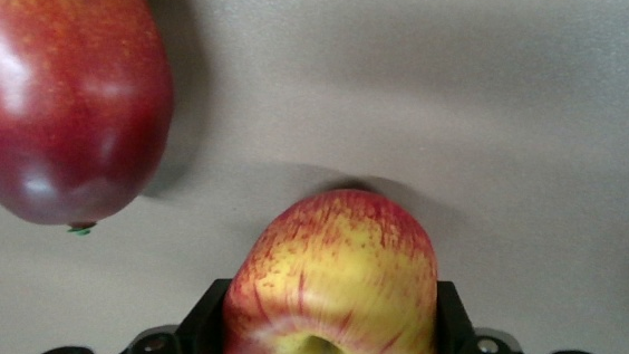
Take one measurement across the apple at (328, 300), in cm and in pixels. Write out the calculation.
True span ≈ 6.4 cm
Edges: (224, 300), (435, 300)
Span in the image = 435 - 224 = 211 px
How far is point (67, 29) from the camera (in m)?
0.11
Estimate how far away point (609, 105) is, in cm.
15.4
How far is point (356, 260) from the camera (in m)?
0.12
